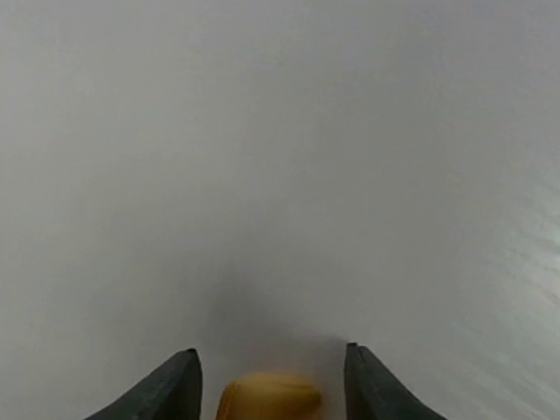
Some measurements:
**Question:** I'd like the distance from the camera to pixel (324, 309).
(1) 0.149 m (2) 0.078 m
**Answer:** (1) 0.149 m

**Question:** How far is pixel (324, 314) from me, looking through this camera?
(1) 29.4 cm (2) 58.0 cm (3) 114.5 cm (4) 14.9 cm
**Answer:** (4) 14.9 cm

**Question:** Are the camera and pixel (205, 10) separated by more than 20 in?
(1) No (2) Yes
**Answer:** (1) No

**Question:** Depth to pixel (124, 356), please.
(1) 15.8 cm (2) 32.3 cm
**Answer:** (1) 15.8 cm

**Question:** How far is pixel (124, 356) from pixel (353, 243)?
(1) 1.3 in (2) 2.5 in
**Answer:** (2) 2.5 in

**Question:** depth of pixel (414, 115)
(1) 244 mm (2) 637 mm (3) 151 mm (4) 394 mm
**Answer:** (3) 151 mm

